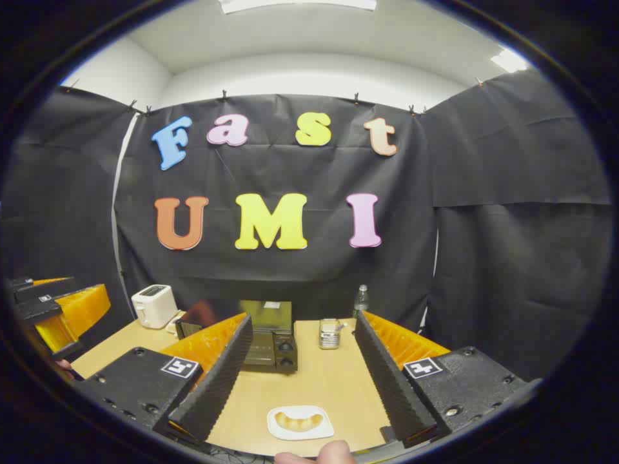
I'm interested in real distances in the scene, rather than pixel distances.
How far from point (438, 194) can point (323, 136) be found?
30.48 inches

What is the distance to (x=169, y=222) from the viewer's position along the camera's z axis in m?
0.83

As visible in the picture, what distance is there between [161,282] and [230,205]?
57.2cm

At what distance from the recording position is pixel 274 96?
3.251 ft

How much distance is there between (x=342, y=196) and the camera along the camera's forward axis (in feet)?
3.43

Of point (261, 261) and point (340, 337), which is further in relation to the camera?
point (261, 261)

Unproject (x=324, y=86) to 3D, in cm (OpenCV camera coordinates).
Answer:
(10.8, -111.3, 105.4)

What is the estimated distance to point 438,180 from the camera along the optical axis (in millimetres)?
1032

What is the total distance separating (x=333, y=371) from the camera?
0.50 meters

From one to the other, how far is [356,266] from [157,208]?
1.07m

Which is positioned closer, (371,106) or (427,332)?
(427,332)

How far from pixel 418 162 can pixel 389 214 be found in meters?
0.46

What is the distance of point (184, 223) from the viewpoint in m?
0.88

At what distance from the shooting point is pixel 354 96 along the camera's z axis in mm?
1080

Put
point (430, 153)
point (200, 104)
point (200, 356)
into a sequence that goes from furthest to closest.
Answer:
point (430, 153) > point (200, 104) > point (200, 356)

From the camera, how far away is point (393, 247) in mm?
1053

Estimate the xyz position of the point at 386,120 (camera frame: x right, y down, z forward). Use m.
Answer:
(0.509, -0.826, 1.096)
